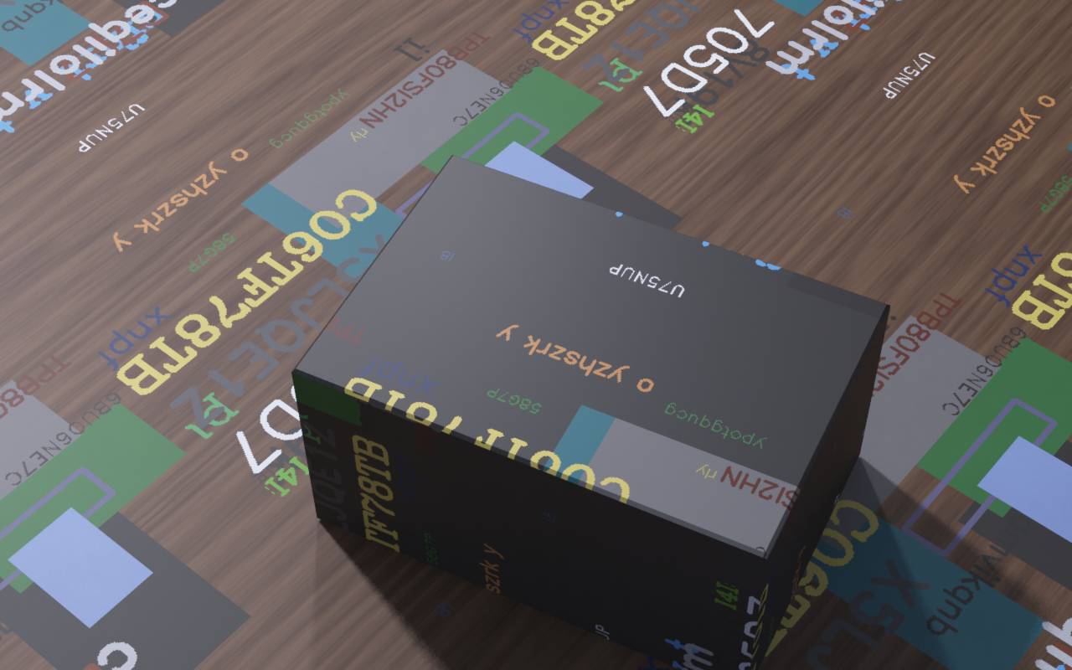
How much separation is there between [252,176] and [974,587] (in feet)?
0.781

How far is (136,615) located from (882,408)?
0.648 feet

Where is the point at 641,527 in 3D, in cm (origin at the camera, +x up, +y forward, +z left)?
(-4.2, 40.1, -2.3)

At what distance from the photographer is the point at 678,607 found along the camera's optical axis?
417mm

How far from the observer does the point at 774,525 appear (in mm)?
392

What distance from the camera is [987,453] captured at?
1.567 ft

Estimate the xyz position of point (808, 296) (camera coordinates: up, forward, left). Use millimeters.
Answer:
(9, 433, -64)

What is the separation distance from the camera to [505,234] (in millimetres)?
447

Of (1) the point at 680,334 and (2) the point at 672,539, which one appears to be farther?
(1) the point at 680,334

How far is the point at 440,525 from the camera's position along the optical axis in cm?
44.0

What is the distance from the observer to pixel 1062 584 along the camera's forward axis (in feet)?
1.483

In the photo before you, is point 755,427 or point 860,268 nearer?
point 755,427

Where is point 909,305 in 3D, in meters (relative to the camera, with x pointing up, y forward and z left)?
(0.008, 0.510, -0.103)

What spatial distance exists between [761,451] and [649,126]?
177 mm

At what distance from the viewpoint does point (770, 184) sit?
0.541m

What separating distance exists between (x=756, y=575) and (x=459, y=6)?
0.866ft

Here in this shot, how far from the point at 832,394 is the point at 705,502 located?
0.042 meters

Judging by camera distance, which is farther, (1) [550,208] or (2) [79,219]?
(2) [79,219]

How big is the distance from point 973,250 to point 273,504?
208mm

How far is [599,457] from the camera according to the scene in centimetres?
40.4

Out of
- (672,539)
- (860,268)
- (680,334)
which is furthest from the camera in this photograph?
(860,268)

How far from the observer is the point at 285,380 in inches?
19.51

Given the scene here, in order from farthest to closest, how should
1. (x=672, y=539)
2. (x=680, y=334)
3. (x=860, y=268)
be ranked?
(x=860, y=268), (x=680, y=334), (x=672, y=539)
